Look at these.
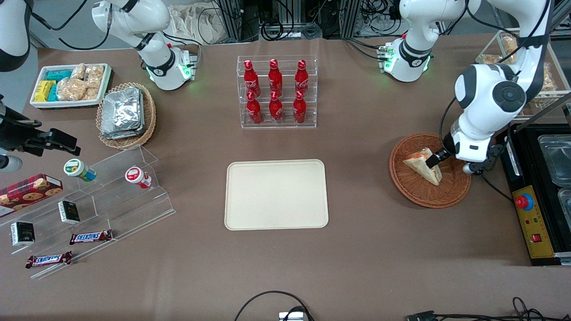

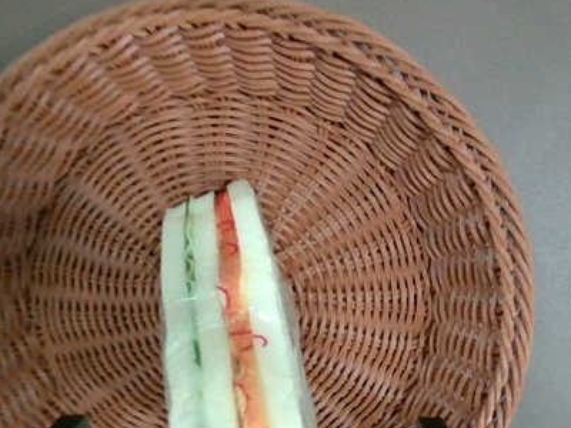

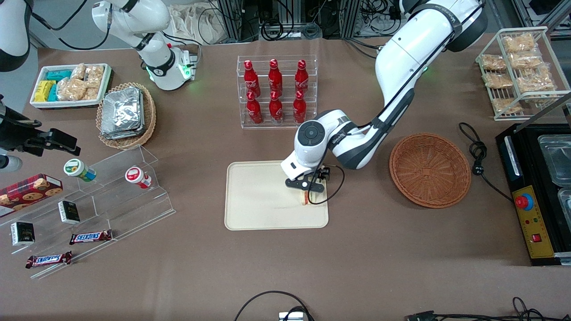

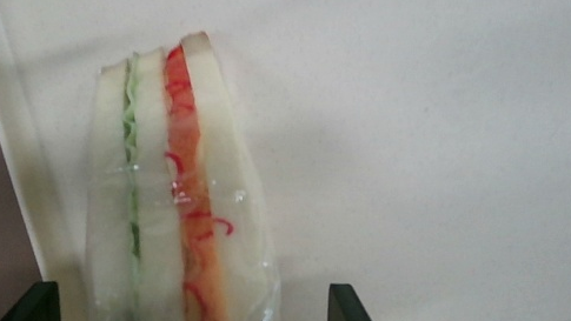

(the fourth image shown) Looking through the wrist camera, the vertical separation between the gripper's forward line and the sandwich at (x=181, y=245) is 25 mm up.
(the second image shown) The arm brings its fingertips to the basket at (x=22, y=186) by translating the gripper 126 mm left, 65 mm up and 127 mm forward.
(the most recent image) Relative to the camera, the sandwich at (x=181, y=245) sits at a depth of 140 mm.
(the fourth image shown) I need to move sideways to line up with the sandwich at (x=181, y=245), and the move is 4 mm left.
